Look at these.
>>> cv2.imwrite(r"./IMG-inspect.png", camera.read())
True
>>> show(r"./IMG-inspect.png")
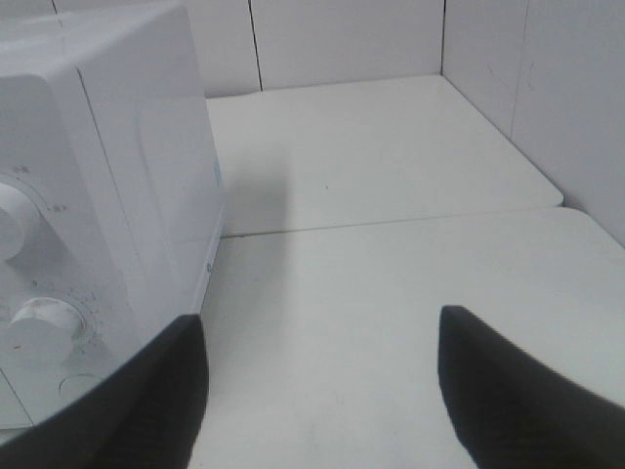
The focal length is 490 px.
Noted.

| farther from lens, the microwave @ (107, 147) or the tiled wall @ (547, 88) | tiled wall |
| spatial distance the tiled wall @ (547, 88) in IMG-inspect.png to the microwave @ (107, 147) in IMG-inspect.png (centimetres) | 49 |
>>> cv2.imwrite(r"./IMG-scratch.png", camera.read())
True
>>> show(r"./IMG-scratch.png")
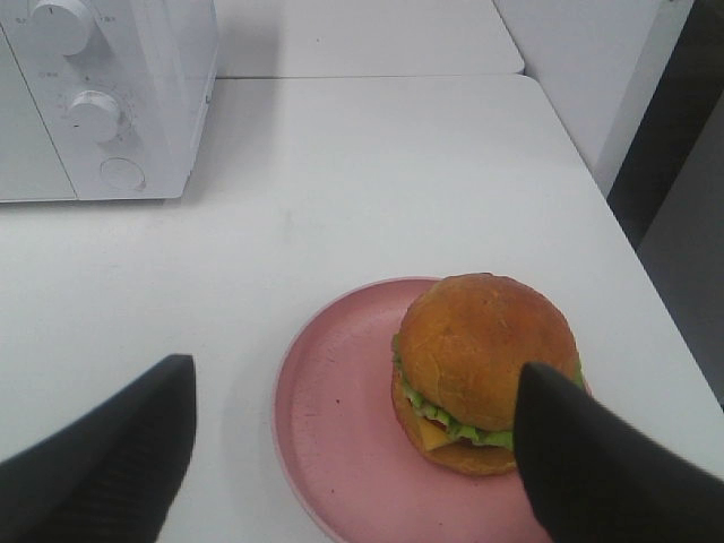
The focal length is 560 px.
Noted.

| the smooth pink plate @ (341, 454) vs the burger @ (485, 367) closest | burger |
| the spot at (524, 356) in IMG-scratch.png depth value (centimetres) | 30 |
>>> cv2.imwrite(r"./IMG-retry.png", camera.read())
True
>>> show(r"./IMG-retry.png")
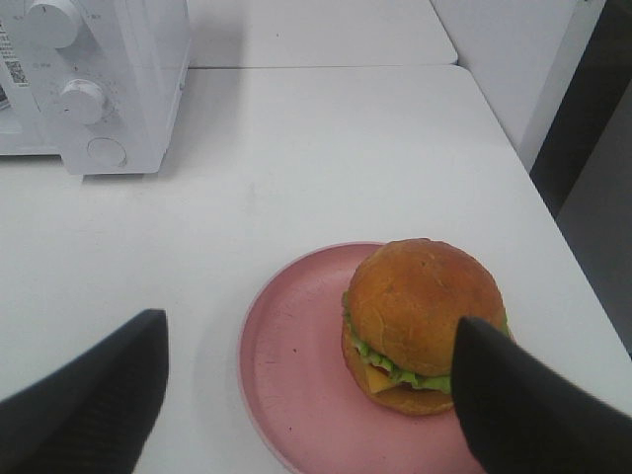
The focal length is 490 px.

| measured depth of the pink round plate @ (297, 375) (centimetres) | 37 |
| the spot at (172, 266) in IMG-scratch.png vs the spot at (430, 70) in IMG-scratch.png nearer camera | spot at (172, 266) in IMG-scratch.png |
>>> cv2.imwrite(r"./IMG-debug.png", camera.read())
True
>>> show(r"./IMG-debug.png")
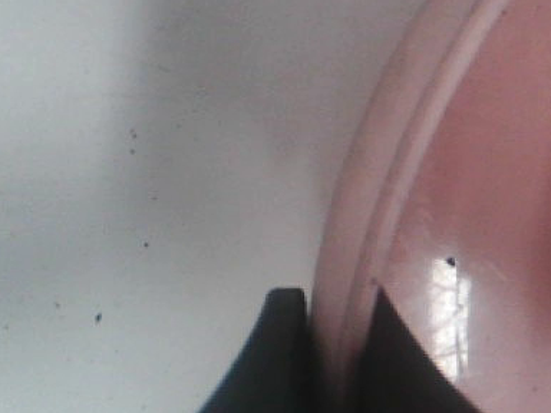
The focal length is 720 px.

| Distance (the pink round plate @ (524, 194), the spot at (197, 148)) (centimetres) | 6 |
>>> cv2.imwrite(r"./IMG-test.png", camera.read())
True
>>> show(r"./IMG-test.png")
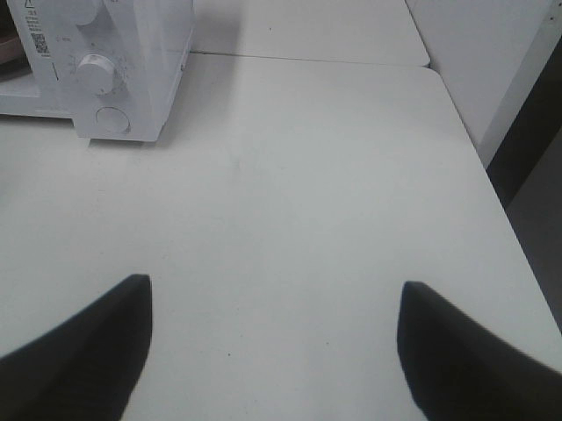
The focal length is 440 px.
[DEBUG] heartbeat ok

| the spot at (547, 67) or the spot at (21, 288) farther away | spot at (547, 67) |
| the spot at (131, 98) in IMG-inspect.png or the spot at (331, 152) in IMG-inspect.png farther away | spot at (331, 152) in IMG-inspect.png |
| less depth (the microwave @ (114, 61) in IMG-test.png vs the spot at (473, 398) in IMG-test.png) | spot at (473, 398) in IMG-test.png |
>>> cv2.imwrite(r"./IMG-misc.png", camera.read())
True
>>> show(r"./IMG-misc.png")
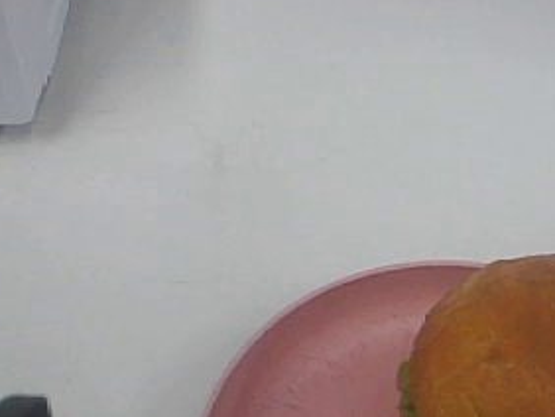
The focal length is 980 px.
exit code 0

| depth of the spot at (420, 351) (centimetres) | 34 |
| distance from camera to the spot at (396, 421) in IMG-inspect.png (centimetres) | 31 |
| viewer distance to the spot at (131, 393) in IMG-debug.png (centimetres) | 15 |
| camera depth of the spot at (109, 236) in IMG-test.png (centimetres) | 43 |
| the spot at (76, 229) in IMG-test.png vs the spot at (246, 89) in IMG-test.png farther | spot at (246, 89) in IMG-test.png |
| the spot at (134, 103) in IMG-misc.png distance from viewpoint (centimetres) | 56 |
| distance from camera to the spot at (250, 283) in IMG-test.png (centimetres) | 40 |
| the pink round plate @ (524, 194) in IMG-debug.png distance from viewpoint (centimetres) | 13 |
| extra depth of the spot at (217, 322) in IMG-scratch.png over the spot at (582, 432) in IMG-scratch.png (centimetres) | 34 |
